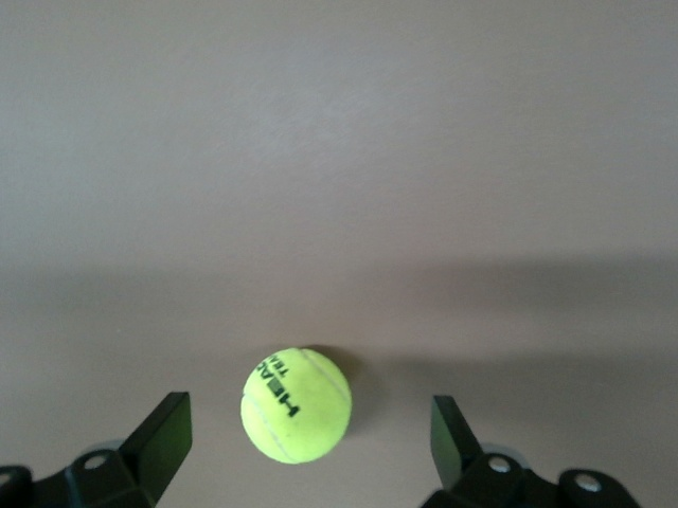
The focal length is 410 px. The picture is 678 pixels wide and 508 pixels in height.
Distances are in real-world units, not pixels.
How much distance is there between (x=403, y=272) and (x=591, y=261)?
0.111 metres

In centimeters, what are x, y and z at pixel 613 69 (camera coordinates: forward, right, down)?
(22.4, 15.0, -10.3)

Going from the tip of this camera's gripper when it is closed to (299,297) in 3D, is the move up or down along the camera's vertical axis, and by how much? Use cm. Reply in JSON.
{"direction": "up", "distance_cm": 3.1}

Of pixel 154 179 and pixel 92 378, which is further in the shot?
pixel 92 378

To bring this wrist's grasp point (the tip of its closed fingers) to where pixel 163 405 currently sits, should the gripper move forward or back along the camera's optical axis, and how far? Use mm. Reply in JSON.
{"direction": "back", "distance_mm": 28}

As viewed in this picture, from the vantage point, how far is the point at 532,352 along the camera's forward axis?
0.838ft

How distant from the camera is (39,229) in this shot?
12.37 inches

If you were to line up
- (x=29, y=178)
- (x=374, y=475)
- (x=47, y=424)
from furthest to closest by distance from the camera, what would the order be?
(x=47, y=424)
(x=29, y=178)
(x=374, y=475)

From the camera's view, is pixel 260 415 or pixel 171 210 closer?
pixel 260 415

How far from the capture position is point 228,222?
0.284 meters

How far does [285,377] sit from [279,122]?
16.2cm

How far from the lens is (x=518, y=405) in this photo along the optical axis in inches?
10.30

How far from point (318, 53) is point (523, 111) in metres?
0.129

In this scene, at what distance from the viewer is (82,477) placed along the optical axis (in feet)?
0.327

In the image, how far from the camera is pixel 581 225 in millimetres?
239

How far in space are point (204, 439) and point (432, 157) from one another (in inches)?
10.42

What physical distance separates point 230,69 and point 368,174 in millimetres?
115

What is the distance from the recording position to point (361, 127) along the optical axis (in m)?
0.257

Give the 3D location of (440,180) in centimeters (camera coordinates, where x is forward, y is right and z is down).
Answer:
(25.2, 6.1, -4.6)

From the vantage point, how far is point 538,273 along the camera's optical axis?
24.8 centimetres

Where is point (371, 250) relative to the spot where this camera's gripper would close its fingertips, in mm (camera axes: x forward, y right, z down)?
(103, 30, -63)

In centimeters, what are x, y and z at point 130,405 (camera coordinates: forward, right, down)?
(31.9, -16.5, 11.8)

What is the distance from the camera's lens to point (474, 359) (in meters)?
0.264

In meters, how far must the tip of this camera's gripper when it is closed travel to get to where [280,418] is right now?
0.086

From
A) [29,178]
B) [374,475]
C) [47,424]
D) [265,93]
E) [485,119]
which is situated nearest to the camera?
[485,119]

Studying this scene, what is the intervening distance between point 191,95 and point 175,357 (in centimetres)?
18.9

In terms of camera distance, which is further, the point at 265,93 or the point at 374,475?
the point at 374,475
